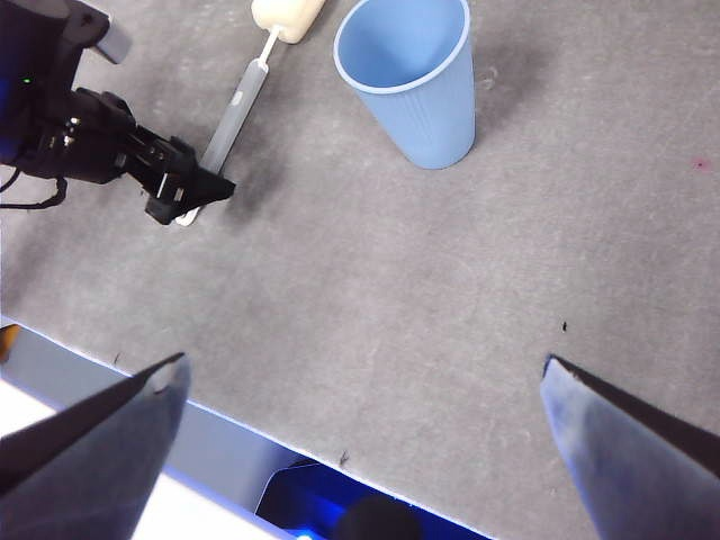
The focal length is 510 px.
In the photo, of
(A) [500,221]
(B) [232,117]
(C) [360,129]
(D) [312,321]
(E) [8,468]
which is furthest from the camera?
(B) [232,117]

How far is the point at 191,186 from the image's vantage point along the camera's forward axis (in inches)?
14.71

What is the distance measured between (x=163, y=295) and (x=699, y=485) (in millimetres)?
421

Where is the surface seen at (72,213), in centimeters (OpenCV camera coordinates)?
(-29.3, -5.5, 50.3)

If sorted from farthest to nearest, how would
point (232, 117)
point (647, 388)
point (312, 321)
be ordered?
point (232, 117), point (312, 321), point (647, 388)

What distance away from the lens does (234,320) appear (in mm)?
395

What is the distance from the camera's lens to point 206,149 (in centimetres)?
47.1

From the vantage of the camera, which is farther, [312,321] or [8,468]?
[312,321]

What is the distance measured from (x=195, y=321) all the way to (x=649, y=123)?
14.16 inches

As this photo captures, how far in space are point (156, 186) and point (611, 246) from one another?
0.307 metres

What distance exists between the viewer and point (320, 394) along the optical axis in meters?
0.349

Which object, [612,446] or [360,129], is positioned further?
[360,129]

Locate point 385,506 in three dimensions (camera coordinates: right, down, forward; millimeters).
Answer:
(3, 49, 104)

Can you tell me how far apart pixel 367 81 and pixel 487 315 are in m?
0.172

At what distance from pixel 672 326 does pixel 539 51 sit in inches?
8.80

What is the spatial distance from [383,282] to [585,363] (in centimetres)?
14.1

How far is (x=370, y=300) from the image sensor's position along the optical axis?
14.21 inches

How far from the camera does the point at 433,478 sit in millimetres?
305

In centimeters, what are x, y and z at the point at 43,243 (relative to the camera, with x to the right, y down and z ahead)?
(-32.1, -2.5, 50.2)

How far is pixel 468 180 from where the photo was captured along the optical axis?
368mm

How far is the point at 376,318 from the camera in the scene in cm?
35.4

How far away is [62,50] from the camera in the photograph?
303 mm

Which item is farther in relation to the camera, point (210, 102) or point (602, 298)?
point (210, 102)
